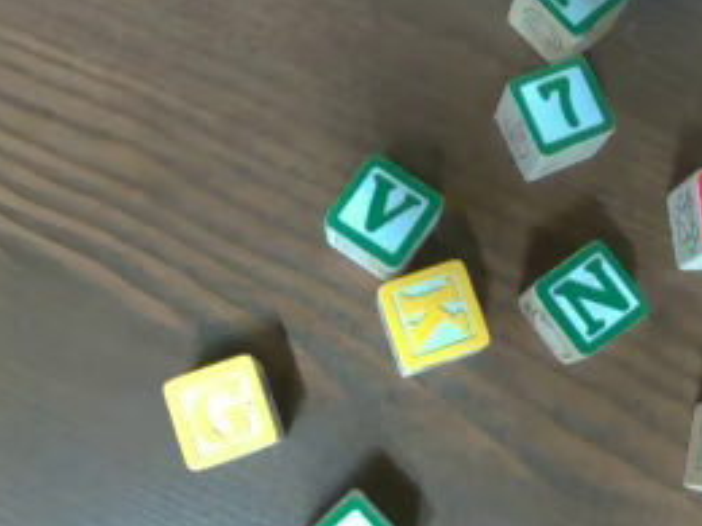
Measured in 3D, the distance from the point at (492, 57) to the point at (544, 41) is 21 mm.
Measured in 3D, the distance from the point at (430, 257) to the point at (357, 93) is 69 mm.
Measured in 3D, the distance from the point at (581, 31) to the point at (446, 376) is 131 mm.
